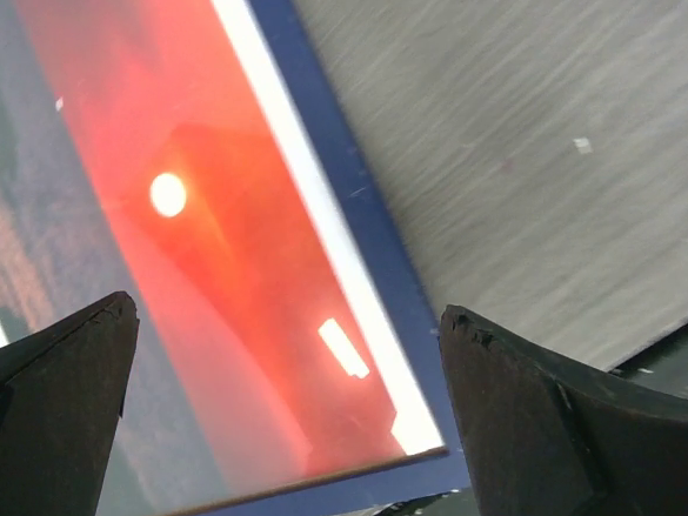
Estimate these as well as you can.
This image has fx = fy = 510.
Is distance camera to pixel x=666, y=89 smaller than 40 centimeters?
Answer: yes
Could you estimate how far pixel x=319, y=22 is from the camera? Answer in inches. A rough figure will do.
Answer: It's 11 inches away.
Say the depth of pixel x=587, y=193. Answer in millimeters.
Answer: Depth: 259 millimeters.
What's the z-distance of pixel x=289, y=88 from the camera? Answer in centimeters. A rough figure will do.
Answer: Maybe 28 centimeters.
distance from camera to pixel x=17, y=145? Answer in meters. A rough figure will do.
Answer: Its depth is about 0.34 meters.
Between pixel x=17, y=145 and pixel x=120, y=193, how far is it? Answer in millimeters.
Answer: Close to 95 millimeters.
